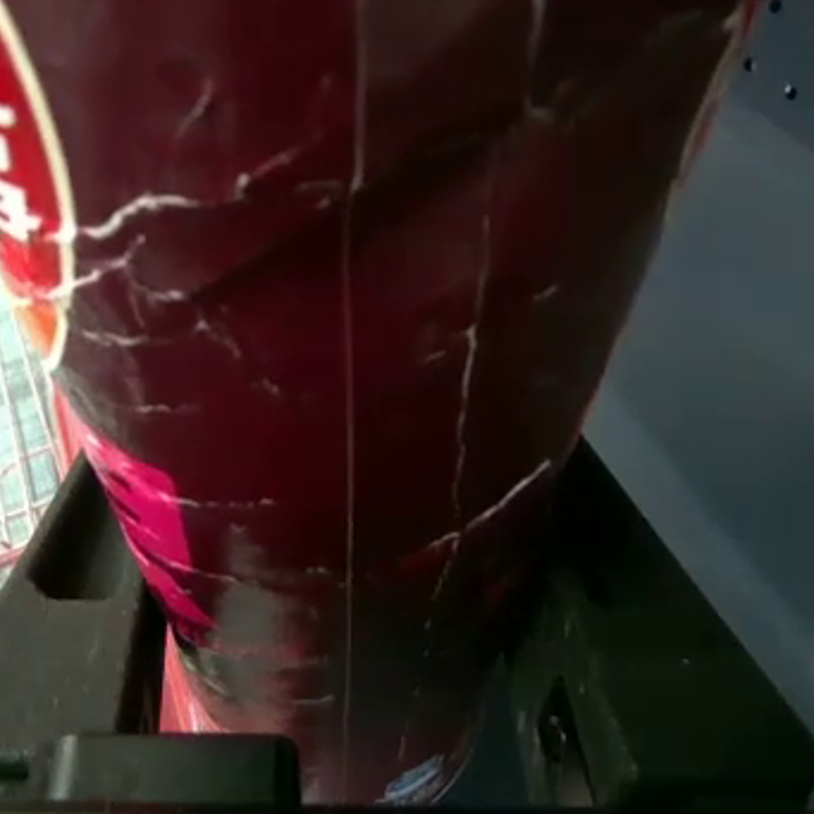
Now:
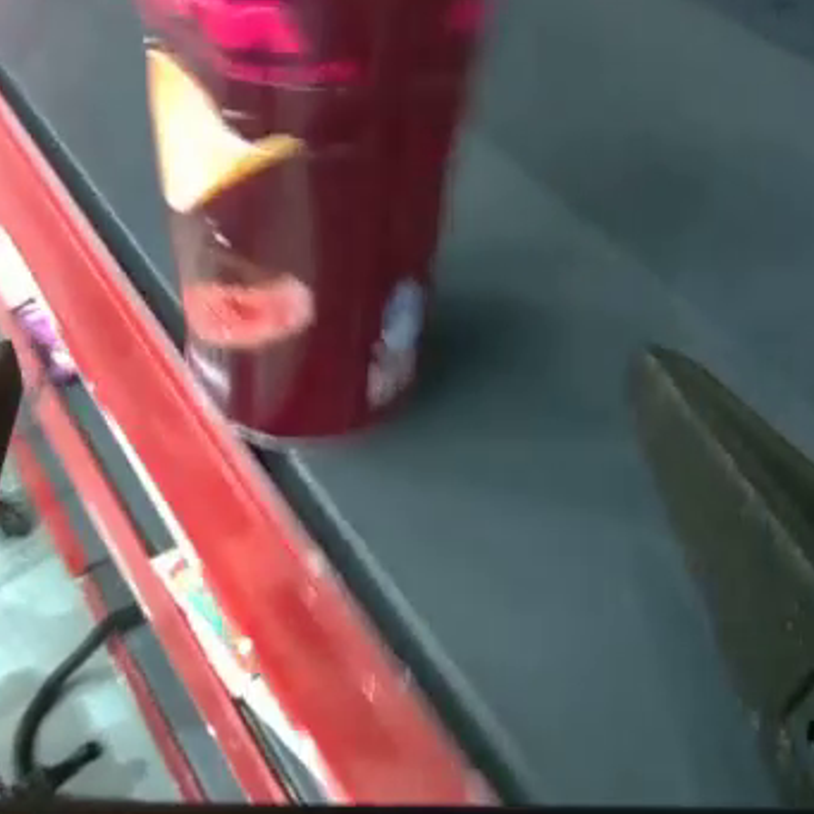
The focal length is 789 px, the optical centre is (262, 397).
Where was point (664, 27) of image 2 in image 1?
out of view
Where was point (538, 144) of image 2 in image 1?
[670, 403]
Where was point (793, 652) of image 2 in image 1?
on the gripper
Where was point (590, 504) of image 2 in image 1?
out of view
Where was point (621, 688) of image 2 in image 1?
out of view
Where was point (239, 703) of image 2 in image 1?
out of view
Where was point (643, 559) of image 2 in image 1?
out of view
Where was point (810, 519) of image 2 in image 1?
on the gripper
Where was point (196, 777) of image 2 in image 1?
out of view
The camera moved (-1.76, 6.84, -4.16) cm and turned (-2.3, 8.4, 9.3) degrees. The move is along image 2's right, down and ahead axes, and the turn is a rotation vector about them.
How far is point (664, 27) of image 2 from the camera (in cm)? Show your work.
Same point in image 1: out of view, so can't triangulate
Depth by eye ≈ 34.6 cm
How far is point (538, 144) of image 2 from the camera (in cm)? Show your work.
Same point in image 1: (670, 403)
Lens distortion: small
With the camera's turn undone = (670, 403) rotated by (2.3, -8.4, -9.3) degrees = (527, 319)
Disparity in y = 319 - 144 = 175 px
Pixels from centre = 319 - 397 = -78 px
Depth = (focal length × move down - pixels from centre × move ahead) / disparity = (789 × 6.84 - (-78) × (-4.16)) / 175 = (5396.76 - 324.48) / 175 = 5072.28 / 175 = 29.0 cm
